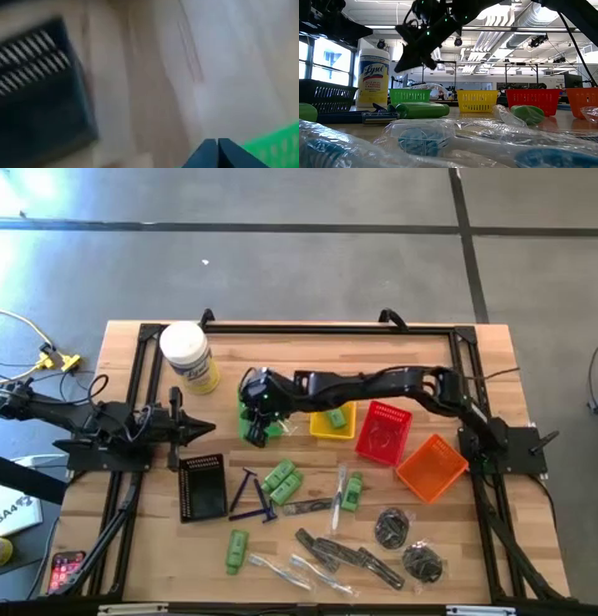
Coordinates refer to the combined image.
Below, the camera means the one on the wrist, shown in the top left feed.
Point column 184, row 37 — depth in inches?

Estimated at 10 in.

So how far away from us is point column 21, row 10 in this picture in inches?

Point column 21, row 10 sits about 14 in away.

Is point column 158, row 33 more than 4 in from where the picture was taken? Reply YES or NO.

YES.

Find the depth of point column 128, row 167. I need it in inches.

Close to 9 in.

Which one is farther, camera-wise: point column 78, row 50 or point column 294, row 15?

The farther one is point column 78, row 50.

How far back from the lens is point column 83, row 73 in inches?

I'd estimate 11 in.

